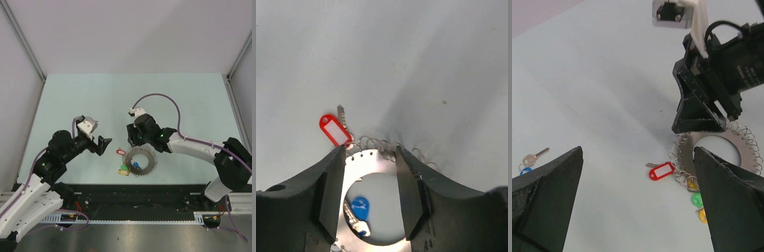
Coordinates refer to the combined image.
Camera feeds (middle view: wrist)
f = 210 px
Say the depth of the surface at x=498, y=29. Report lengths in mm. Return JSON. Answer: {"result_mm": 210}
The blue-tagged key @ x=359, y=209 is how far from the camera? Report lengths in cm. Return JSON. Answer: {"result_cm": 24.1}
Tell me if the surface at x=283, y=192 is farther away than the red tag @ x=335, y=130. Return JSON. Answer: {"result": false}
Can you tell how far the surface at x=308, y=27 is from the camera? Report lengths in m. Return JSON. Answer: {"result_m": 0.243}
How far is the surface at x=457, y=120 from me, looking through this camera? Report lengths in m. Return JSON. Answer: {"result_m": 0.221}
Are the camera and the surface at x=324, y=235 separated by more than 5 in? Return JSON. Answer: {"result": false}
